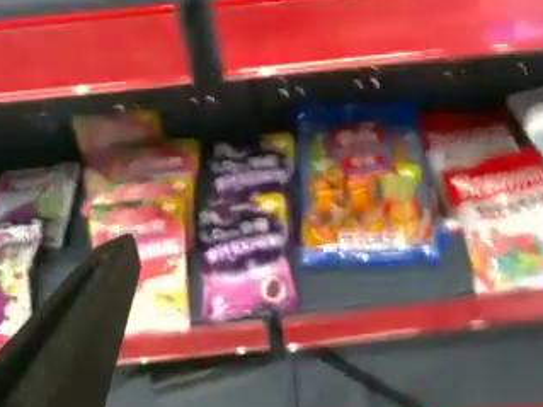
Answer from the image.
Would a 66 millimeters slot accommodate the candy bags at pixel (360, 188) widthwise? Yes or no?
No
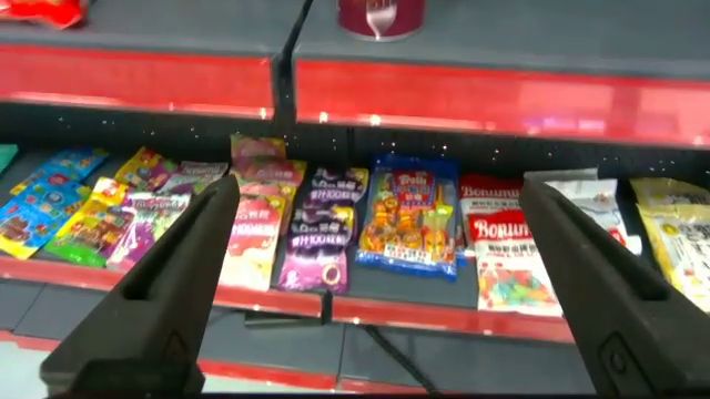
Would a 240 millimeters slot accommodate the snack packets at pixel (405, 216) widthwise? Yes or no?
Yes
